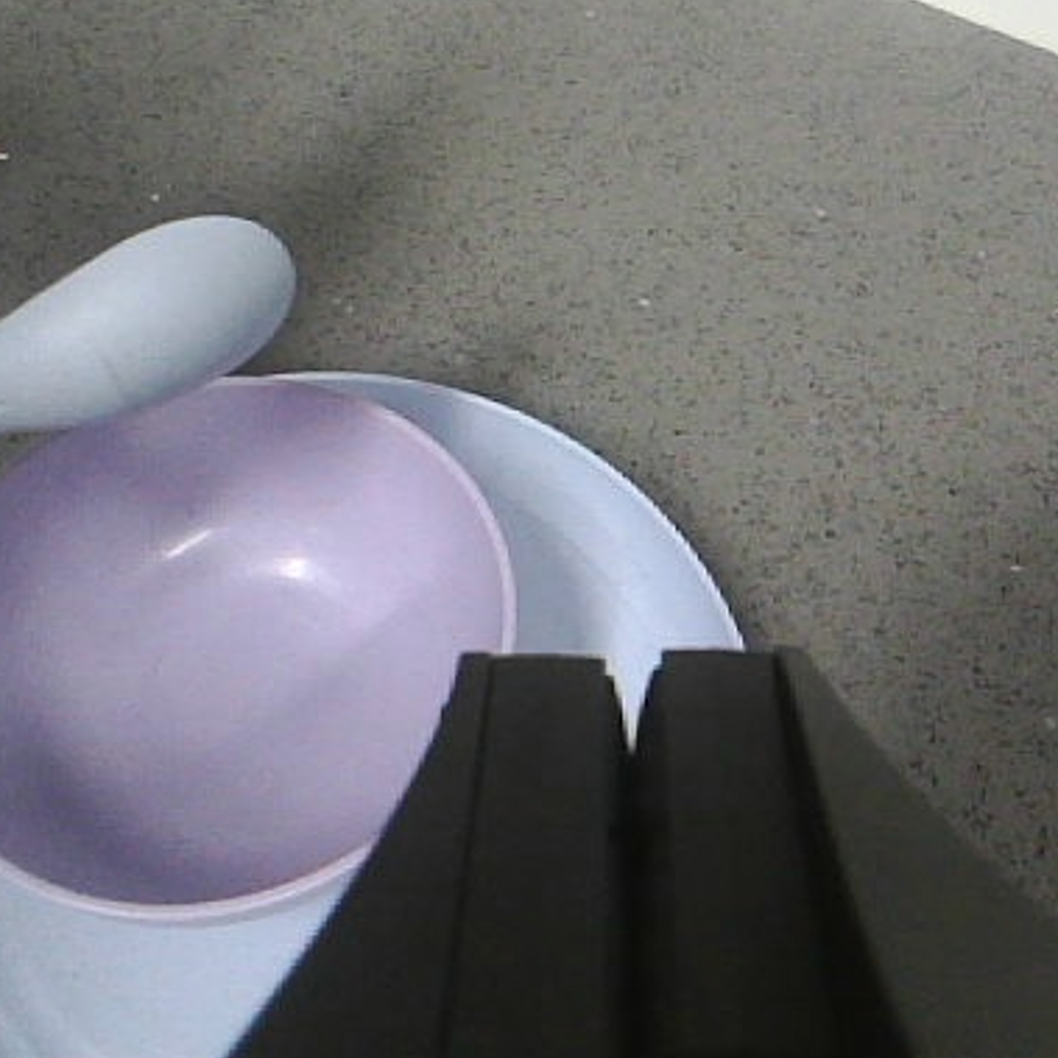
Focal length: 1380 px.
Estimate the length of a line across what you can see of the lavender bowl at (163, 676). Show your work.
Actual size ≈ 13.1 cm
Edge pixels: (23, 878), (356, 400)
Apparent size = sqrt((356 - 23)^2 + (878 - 400)^2) = 583 px
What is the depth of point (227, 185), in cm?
47.8
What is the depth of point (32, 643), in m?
0.33
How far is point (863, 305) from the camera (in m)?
0.48
